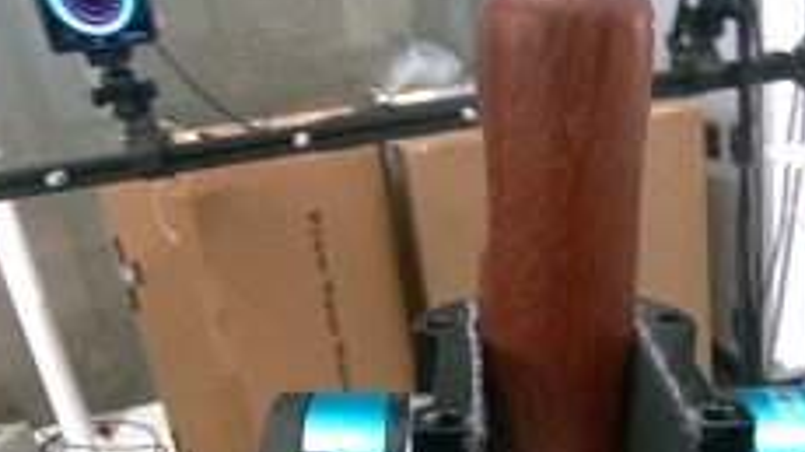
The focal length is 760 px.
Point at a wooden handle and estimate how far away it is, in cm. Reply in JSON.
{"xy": [565, 22], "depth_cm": 8.1}
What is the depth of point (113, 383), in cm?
259.6
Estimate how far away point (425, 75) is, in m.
2.115
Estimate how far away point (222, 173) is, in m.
1.324
